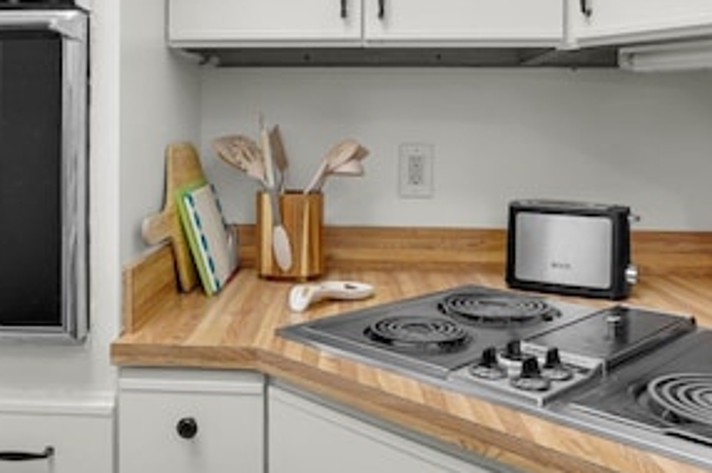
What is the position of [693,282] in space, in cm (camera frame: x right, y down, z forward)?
(78, 9, 176)

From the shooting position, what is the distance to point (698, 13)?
125 cm

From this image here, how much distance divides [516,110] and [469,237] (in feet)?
1.12

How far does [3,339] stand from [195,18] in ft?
2.43

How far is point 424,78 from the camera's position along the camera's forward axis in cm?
178

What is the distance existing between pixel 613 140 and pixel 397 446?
1.10 meters

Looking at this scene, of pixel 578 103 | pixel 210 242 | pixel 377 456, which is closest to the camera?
pixel 377 456

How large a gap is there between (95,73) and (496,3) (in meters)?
0.82

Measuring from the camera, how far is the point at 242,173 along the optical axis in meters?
1.76

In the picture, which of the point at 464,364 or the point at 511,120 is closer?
the point at 464,364

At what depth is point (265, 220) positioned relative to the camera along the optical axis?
1624 millimetres

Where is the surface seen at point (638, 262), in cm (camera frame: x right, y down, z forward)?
(69, 5, 184)

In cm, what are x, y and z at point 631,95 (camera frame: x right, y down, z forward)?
(68, -36, 179)

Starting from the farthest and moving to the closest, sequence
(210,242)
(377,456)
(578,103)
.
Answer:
(578,103), (210,242), (377,456)

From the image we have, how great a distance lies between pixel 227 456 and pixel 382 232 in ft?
2.52

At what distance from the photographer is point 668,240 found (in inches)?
71.9

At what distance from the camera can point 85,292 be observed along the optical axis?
3.92ft

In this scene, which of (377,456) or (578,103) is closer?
(377,456)

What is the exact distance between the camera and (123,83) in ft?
3.93

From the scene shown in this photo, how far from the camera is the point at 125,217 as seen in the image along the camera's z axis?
1242 mm

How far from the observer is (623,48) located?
61.3 inches

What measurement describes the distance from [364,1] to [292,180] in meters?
0.54

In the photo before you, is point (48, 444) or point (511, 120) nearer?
point (48, 444)
